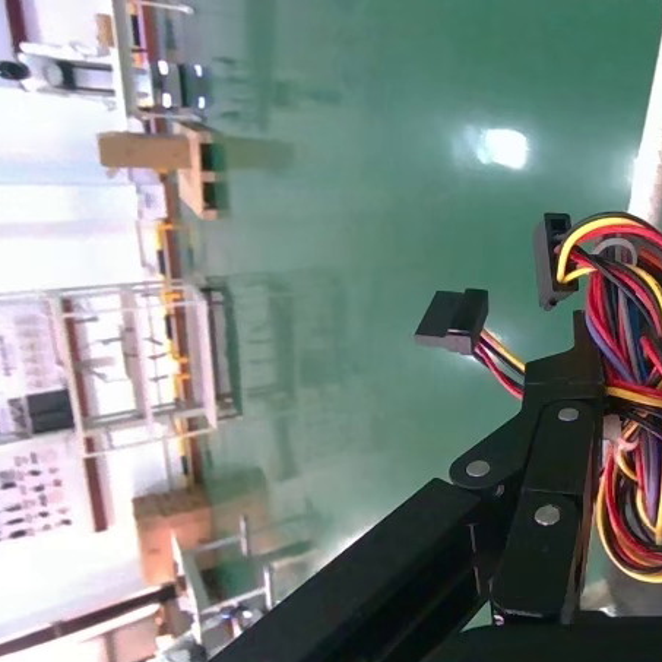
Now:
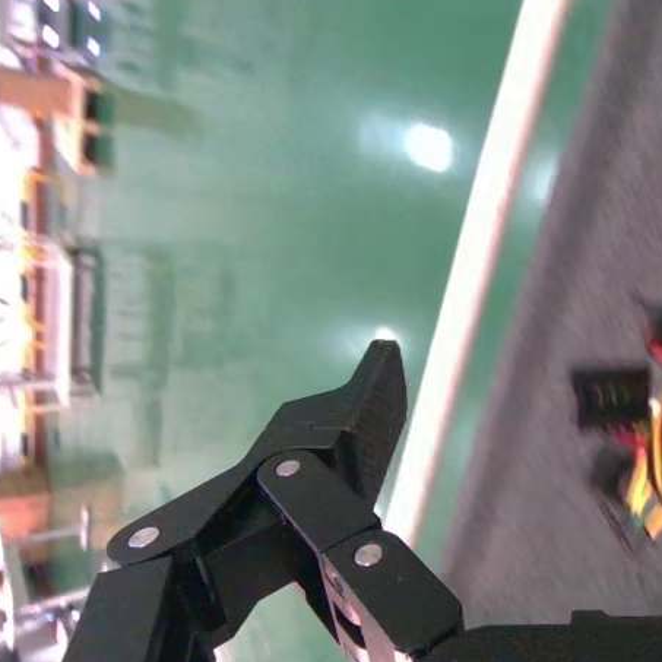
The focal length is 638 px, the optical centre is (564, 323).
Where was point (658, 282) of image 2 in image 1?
out of view
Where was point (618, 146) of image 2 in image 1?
out of view
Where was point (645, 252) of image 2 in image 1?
out of view
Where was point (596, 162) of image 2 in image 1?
out of view
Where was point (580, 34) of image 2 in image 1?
out of view
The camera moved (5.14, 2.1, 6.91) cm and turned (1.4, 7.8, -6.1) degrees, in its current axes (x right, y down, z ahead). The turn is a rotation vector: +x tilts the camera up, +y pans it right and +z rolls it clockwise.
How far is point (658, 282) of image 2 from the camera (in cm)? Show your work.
Match in image 1: out of view, so can't triangulate
Depth ≈ 42.9 cm
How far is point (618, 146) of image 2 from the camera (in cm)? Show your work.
Match in image 1: out of view, so can't triangulate
Depth ≈ 44.7 cm
